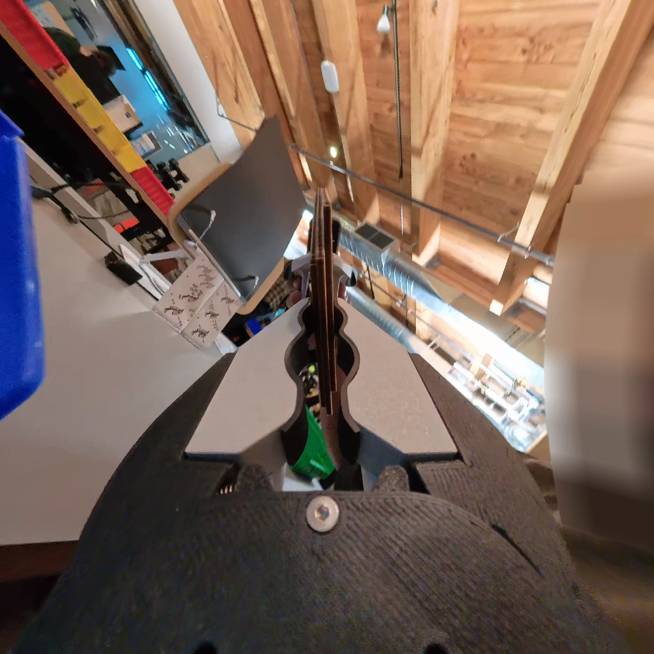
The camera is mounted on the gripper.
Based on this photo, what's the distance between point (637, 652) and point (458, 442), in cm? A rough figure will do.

26 cm.

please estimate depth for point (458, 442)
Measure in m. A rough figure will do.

0.07 m.

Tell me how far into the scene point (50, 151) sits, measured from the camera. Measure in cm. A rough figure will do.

169 cm.

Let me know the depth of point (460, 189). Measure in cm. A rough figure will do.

307 cm.

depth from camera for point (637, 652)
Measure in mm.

169 mm.

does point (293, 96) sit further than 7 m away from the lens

No.

